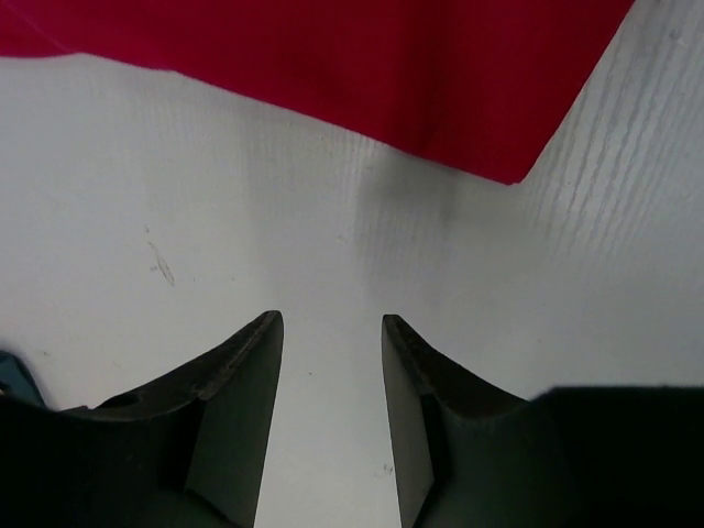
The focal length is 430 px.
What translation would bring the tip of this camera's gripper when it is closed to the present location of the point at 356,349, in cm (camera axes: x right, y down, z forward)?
(1.1, 2.5, 8.4)

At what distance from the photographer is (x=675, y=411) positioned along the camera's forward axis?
0.03 meters

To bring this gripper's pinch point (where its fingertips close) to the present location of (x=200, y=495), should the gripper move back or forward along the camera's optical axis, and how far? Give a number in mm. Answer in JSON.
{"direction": "back", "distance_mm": 76}

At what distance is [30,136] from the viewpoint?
22.7 centimetres

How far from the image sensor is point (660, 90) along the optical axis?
14.0 cm

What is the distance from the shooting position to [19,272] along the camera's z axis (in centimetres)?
28.7

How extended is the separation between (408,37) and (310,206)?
82mm

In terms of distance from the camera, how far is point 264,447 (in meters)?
0.13

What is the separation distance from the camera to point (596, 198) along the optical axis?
16.2 centimetres

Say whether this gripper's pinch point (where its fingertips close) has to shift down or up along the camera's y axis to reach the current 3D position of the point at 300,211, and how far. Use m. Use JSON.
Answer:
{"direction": "up", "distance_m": 0.045}

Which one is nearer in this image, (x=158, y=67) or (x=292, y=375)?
(x=158, y=67)

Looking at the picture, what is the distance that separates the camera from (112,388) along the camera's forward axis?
0.33 m

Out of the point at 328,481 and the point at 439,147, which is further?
the point at 328,481

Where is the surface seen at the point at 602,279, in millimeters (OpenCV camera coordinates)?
(105, 4, 176)

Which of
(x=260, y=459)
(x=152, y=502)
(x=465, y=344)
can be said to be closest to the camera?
(x=152, y=502)

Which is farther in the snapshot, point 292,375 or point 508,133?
point 292,375

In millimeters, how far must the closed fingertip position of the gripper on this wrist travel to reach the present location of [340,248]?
63

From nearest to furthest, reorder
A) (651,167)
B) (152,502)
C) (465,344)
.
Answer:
(152,502), (651,167), (465,344)

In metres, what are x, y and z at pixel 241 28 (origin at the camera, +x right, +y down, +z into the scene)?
(-0.039, -0.089, 0.157)

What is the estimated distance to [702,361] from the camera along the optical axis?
0.18 m

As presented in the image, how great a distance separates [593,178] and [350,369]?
0.15 metres

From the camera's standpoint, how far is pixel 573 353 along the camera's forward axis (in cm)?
19.6

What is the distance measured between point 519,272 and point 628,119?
69 mm

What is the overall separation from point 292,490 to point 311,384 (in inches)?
4.68

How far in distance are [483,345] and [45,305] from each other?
0.955 feet

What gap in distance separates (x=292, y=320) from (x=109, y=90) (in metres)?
0.14

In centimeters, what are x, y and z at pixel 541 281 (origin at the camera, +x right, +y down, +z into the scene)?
(8.4, 0.4, 18.4)
